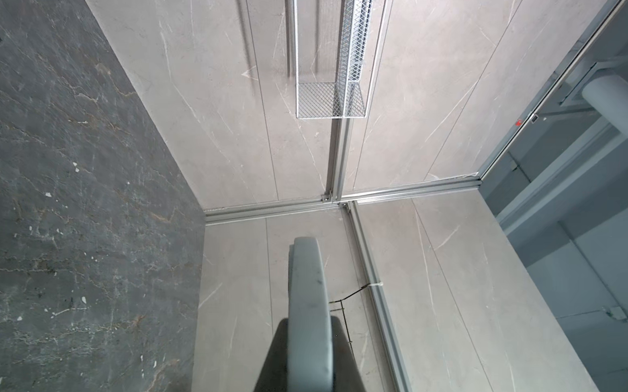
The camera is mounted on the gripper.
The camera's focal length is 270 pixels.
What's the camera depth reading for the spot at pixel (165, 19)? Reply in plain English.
About 42.7 centimeters from the camera.
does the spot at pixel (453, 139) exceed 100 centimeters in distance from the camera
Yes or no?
No.
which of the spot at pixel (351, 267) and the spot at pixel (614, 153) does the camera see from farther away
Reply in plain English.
The spot at pixel (614, 153) is the more distant one.
